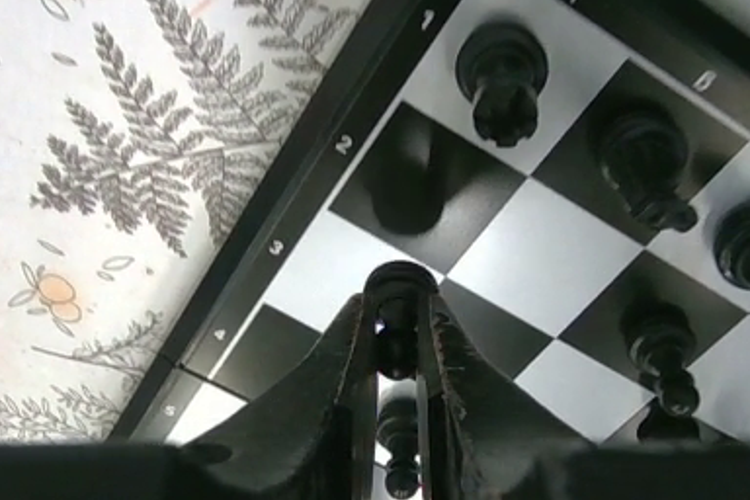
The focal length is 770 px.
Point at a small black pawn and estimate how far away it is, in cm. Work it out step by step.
Pixel: (500, 65)
Opposite edges: (467, 98), (547, 66)
Size in pixels = √((547 - 467)² + (98 - 66)²) = 86 px
Physical size ≈ 1.6 cm
Depth = focal length · physical size / size in pixels = 770 · 1.6 / 86 = 14.3 cm
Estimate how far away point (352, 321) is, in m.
0.129
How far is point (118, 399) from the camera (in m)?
0.230
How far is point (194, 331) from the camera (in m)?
0.192
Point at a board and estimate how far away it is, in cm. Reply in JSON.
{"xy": [536, 250], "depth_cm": 17.1}
